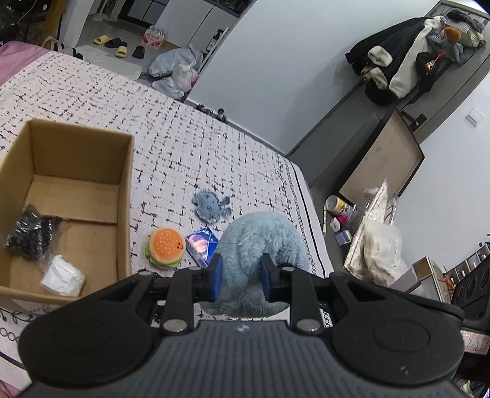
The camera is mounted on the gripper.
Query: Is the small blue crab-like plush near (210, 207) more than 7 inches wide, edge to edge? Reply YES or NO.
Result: NO
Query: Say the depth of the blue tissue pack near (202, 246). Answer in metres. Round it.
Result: It's roughly 0.33 metres from the lens.
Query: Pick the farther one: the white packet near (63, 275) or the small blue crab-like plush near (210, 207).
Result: Farther: the small blue crab-like plush
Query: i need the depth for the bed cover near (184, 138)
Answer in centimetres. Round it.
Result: 50 centimetres, roughly.
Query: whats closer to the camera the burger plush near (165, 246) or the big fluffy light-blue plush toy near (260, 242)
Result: The big fluffy light-blue plush toy is the nearer one.
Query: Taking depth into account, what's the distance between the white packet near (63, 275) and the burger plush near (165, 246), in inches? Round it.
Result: Estimated: 5 inches.
